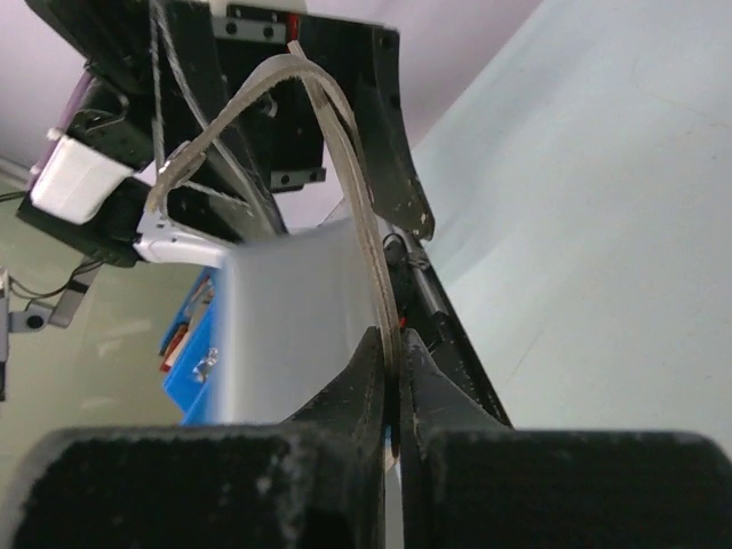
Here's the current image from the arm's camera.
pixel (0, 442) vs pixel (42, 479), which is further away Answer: pixel (0, 442)
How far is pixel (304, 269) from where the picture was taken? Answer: 19.0 centimeters
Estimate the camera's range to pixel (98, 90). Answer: 32.4 centimeters
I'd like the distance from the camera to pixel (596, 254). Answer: 45.2 centimeters
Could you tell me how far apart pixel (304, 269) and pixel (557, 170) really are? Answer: 43.2 centimeters
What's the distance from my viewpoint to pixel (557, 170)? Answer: 53.3 centimeters
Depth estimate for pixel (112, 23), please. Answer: 26.8 centimeters
